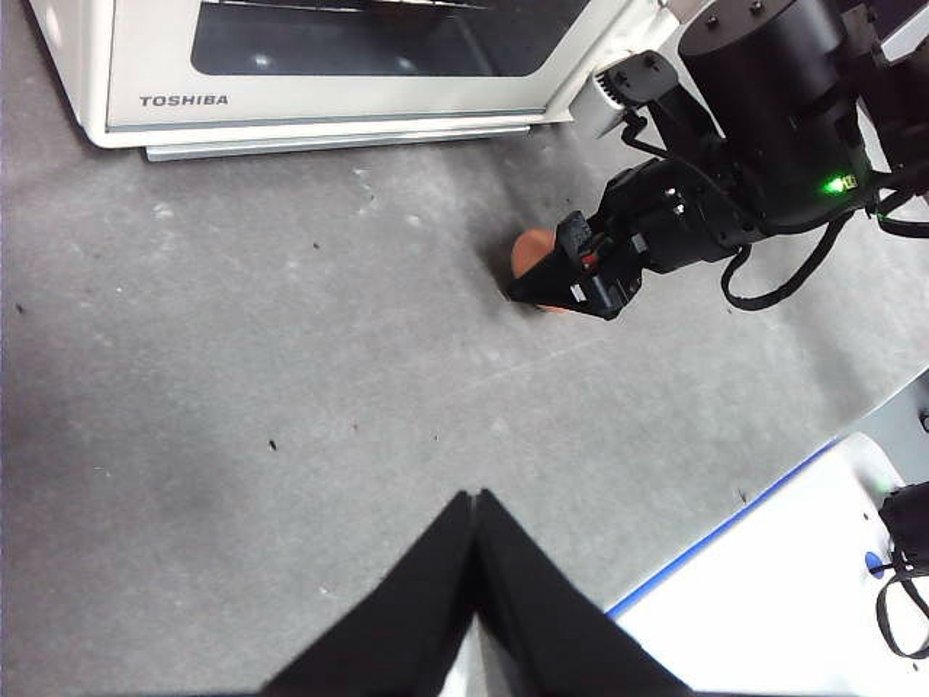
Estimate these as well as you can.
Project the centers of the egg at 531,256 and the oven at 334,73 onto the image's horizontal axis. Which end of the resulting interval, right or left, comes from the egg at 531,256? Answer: right
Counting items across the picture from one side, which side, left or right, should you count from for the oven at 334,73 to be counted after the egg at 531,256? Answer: right
